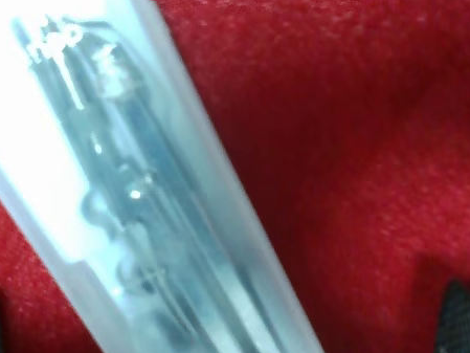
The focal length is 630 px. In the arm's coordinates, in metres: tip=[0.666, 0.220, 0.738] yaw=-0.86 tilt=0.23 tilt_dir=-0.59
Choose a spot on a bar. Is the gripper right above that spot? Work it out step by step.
Bar: at (112, 196)
Spot straight below the gripper: (230, 322)
Error right in the picture ≈ -0.021 m
Error up in the picture ≈ 0.029 m
Picture right, in the arm's axes = (cos(yaw), sin(yaw)) = (cos(-0.86), sin(-0.86)) = (0.652, -0.758)
Picture up, in the arm's axes = (-sin(yaw), cos(yaw)) = (0.758, 0.652)
Move = error right · picture right + error up · picture up = -0.021 · (0.652, -0.758) + 0.029 · (0.758, 0.652) = (0.008, 0.035) m
Target = tip + move = (0.666, 0.220) + (0.008, 0.035) = (0.674, 0.255) m
Distance to move = √(0.008² + 0.035²) = 0.036 m
Lined up (within 0.02 m)? 0.036 ≥ 0.02, so no
